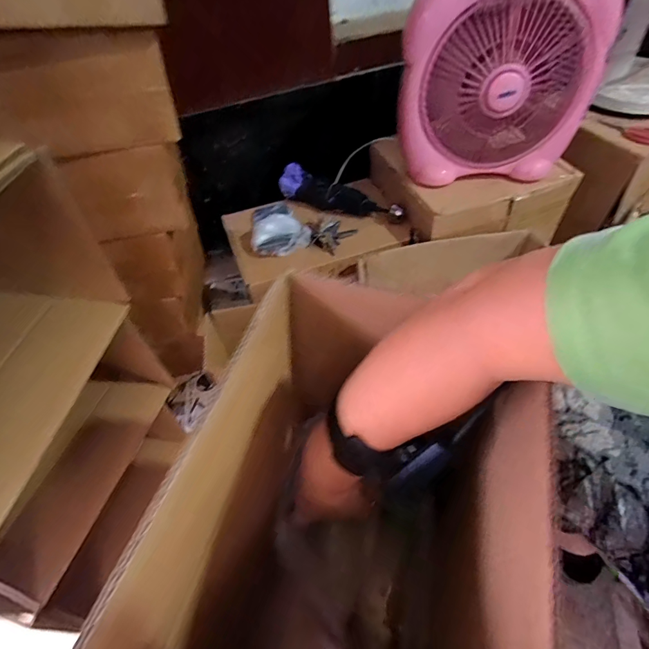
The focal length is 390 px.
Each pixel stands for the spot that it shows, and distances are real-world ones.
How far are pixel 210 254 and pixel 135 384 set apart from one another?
1.524ft

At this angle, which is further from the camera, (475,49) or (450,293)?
(475,49)

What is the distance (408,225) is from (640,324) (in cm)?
67.6

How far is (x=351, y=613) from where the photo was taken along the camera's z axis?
1.504ft

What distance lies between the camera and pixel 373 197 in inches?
35.56

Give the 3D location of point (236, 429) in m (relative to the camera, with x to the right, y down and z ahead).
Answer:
(-0.066, 0.079, 0.292)

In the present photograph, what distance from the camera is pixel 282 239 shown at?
768 millimetres

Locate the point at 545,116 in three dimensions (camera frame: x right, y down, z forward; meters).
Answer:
(0.411, -0.387, 0.720)

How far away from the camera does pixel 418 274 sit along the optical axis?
750 millimetres

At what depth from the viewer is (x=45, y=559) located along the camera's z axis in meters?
0.473

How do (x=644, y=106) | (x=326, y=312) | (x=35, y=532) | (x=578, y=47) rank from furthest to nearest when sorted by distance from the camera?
(x=644, y=106) → (x=578, y=47) → (x=35, y=532) → (x=326, y=312)

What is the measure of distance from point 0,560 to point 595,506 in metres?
0.670

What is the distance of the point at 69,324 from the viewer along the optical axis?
1.510 feet

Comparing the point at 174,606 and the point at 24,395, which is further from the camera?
the point at 24,395

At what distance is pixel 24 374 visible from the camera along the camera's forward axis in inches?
16.81

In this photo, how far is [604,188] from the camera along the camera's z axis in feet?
2.707

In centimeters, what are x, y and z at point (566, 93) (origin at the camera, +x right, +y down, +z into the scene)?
(42.6, -40.7, 68.1)

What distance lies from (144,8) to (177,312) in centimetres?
43.1

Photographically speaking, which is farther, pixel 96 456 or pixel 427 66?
pixel 427 66

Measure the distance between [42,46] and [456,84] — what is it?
1.937 ft

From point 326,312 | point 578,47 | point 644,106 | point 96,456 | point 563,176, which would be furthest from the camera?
point 644,106

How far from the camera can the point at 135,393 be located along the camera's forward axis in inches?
24.06

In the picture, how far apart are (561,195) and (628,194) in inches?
9.15
